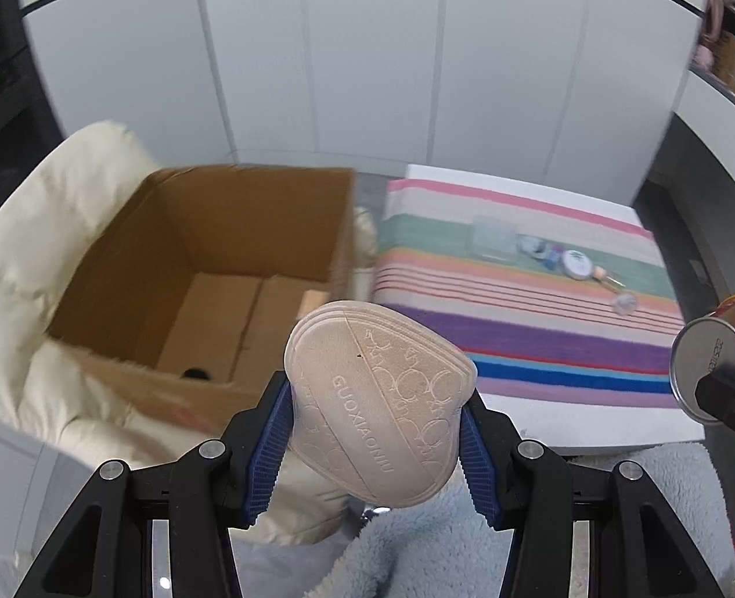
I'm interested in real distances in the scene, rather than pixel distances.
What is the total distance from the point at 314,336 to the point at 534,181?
1430 mm

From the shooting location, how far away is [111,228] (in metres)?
0.357

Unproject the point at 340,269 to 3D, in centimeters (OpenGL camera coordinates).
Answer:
(-2.5, 2.7, -33.0)

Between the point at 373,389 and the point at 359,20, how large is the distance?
4.137ft

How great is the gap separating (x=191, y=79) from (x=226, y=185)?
3.435ft

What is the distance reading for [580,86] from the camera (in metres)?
0.898

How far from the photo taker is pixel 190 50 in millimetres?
982

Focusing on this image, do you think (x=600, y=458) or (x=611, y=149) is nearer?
(x=600, y=458)

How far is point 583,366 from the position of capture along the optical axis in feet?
1.417

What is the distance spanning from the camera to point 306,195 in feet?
1.402

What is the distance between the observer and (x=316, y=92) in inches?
46.76

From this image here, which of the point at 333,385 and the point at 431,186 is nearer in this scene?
the point at 333,385

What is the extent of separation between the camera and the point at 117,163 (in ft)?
1.492

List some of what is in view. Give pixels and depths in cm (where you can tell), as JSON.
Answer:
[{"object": "can", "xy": [720, 357]}, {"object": "open cardboard box", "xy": [232, 270], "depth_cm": 56.2}, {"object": "round badge reel", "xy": [580, 264], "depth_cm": 52.4}, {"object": "striped cloth", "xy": [534, 328], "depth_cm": 47.1}, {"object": "clear case", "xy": [493, 238]}]

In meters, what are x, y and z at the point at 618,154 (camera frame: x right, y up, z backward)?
(0.958, 0.543, -1.041)

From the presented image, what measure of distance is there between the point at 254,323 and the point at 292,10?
1116 mm

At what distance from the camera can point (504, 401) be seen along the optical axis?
0.411 metres

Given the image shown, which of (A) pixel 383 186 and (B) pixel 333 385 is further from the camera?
(A) pixel 383 186
